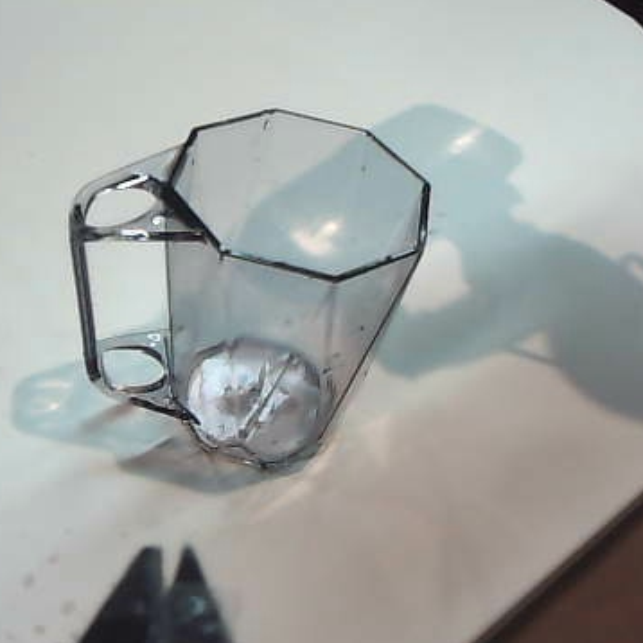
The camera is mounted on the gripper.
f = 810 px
**Question:** Tool tip moves 30 centimetres along its heading. Still short of the mug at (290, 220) afterwards?
**Answer:** No

**Question:** In this wrist-cam shot, is the mug on the left or the right side of the fingers?
**Answer:** Right

